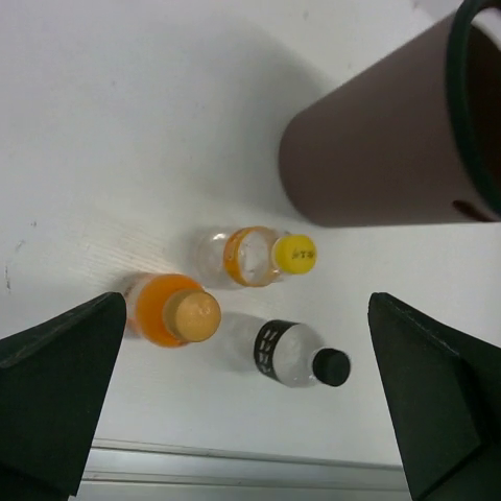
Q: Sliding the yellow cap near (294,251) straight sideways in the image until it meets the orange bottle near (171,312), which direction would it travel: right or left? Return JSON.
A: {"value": "left"}
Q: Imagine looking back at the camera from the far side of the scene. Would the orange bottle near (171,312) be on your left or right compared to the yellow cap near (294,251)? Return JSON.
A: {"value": "right"}
